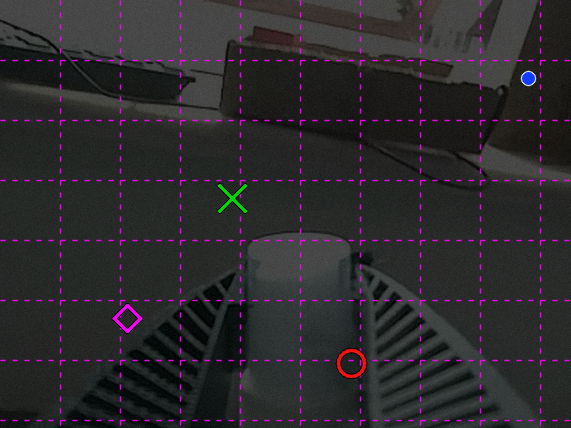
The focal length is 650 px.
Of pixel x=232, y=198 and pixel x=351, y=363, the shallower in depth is pixel x=351, y=363.
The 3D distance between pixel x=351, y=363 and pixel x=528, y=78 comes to 44 cm.
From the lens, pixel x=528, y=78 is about 51 cm away.
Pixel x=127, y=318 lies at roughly 50 cm from the camera.
